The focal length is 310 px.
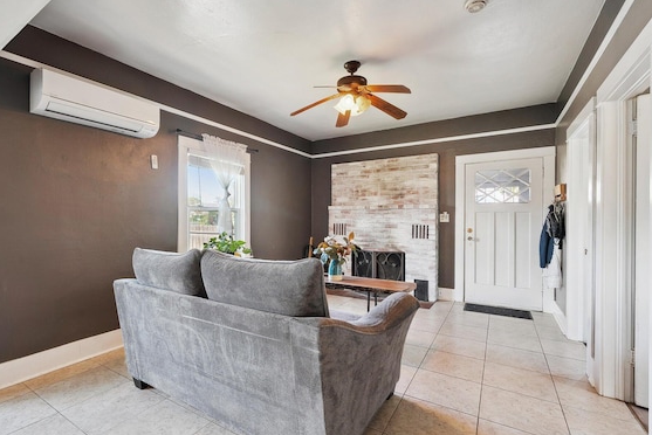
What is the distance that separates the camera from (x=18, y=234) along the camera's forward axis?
2145 millimetres

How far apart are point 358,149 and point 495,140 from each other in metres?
1.99

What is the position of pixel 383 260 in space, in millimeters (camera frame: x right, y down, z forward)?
(891, 682, 5014)

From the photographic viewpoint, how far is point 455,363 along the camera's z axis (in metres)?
2.64

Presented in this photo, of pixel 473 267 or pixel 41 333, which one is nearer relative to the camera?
pixel 41 333

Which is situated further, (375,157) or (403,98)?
(375,157)

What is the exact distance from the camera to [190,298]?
1.66 metres

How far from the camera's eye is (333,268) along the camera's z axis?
3316 mm

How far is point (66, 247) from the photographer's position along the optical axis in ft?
7.89

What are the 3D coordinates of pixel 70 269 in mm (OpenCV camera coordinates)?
(-2107, 430, 2433)

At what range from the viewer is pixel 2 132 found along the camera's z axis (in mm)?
2080

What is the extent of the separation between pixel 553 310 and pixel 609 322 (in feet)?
6.94

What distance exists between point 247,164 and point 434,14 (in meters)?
2.82

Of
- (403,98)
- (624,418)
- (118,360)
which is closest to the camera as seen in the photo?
(624,418)

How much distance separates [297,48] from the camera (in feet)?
8.72

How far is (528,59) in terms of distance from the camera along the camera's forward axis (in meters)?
2.96

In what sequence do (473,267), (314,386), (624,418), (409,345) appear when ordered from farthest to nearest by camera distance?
1. (473,267)
2. (409,345)
3. (624,418)
4. (314,386)

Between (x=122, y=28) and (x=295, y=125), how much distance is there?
2766mm

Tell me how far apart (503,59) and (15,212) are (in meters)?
4.21

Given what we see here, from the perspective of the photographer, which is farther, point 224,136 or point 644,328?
point 224,136

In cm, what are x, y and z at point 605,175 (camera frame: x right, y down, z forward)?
(181, -27, 216)

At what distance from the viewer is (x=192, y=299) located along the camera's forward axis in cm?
165

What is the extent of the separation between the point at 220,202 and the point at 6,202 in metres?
2.08
